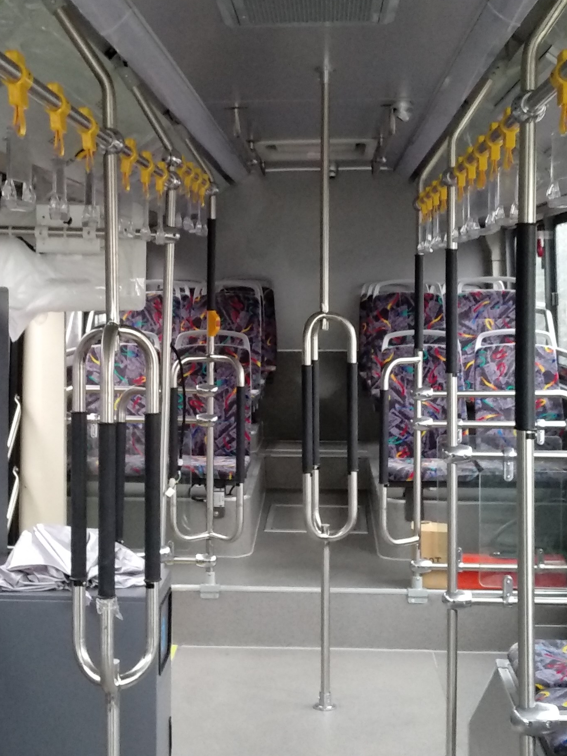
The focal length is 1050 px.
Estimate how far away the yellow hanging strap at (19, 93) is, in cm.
171.5
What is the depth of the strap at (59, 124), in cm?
199.0
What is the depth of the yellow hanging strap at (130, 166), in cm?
272.0
